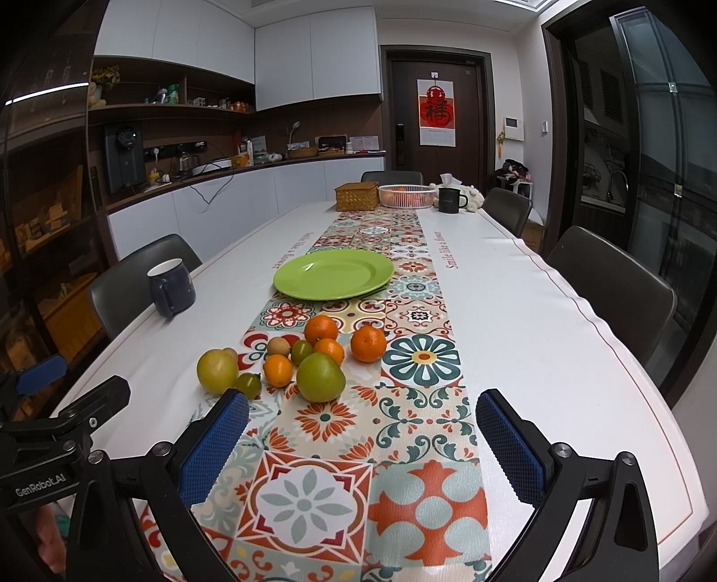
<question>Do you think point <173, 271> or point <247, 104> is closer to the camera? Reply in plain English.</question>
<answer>Of point <173, 271> and point <247, 104>, the one in front from the camera's view is point <173, 271>.</answer>
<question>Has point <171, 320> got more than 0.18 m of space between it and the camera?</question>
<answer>yes</answer>
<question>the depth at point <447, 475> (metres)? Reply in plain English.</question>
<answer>The estimated depth of point <447, 475> from the camera is 0.188 m.</answer>
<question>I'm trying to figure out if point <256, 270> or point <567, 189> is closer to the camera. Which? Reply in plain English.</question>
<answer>Looking at point <256, 270> and point <567, 189>, the camera sits closer to point <256, 270>.</answer>
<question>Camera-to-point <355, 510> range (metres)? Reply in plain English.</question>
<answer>Point <355, 510> lies at roughly 0.168 m from the camera.</answer>
